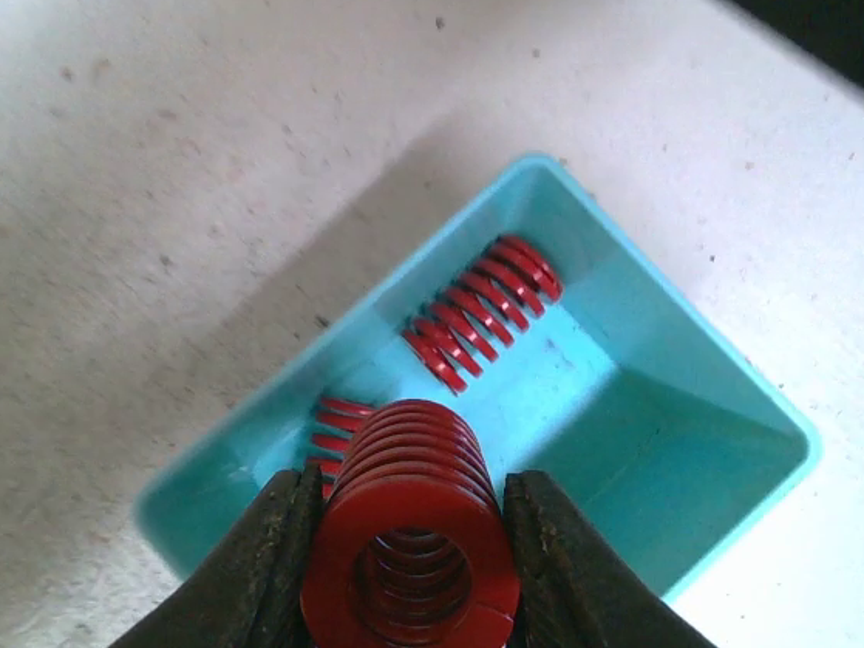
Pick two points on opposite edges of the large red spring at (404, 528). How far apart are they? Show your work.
Actual size ≈ 2.4 cm
Edge pixels: (319, 528), (503, 528)
Apparent size = 503 - 319 = 184 px
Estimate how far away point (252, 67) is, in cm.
24.3
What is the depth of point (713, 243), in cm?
22.9
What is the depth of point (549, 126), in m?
0.24
